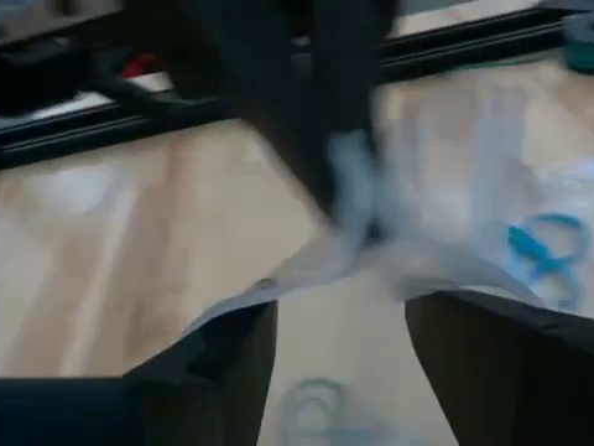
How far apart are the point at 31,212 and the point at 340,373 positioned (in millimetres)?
355

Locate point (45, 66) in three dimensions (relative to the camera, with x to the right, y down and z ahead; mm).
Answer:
(-78, -48, 124)

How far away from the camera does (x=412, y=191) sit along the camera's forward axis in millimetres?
320

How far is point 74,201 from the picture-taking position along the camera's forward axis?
1.319 feet

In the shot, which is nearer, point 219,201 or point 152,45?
point 152,45

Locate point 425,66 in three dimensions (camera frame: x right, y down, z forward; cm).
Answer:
(14.3, -17.4, 44.3)

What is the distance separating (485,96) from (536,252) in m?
0.206

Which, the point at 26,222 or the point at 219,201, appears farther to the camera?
the point at 26,222

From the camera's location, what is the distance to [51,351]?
0.278 metres

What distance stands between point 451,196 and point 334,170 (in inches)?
10.40

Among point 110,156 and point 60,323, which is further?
point 110,156

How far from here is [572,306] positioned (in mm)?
228

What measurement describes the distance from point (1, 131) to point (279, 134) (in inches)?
21.63

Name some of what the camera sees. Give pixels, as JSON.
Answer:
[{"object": "blue band", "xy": [548, 242]}]

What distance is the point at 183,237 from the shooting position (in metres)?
0.334

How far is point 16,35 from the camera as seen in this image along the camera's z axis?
0.103 meters

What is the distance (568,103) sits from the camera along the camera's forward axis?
364 mm

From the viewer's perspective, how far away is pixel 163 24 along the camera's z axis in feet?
0.323
